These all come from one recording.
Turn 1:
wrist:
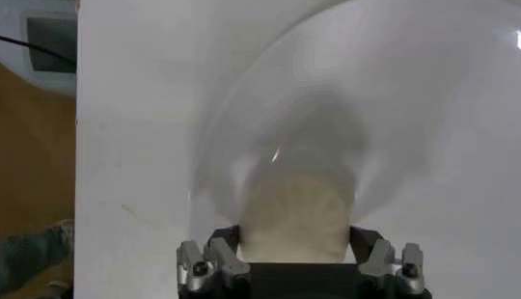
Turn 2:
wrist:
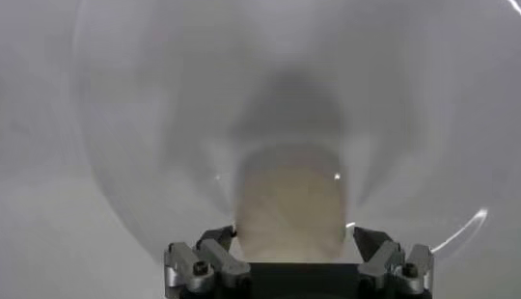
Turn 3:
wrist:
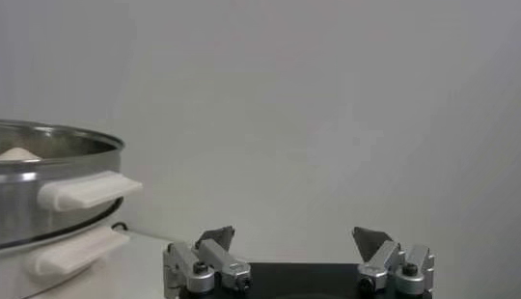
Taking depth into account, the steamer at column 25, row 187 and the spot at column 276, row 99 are 37.8 centimetres apart.
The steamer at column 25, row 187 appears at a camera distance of 27.4 centimetres.
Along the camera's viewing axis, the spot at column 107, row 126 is 66.4 centimetres out.
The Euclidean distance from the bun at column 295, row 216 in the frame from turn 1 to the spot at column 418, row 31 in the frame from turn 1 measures 15.5 centimetres.
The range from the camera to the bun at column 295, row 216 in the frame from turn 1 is 22.8 centimetres.
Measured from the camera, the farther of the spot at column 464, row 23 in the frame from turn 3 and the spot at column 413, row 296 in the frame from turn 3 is the spot at column 464, row 23 in the frame from turn 3.
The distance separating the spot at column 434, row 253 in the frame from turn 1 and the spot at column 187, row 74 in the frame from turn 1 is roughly 23.5 centimetres.
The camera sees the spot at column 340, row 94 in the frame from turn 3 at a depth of 52.0 centimetres.
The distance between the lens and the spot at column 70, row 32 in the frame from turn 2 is 23.5 centimetres.
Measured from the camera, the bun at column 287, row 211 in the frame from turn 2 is 23.1 centimetres away.
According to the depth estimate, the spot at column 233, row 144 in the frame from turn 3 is 58.7 centimetres from the camera.
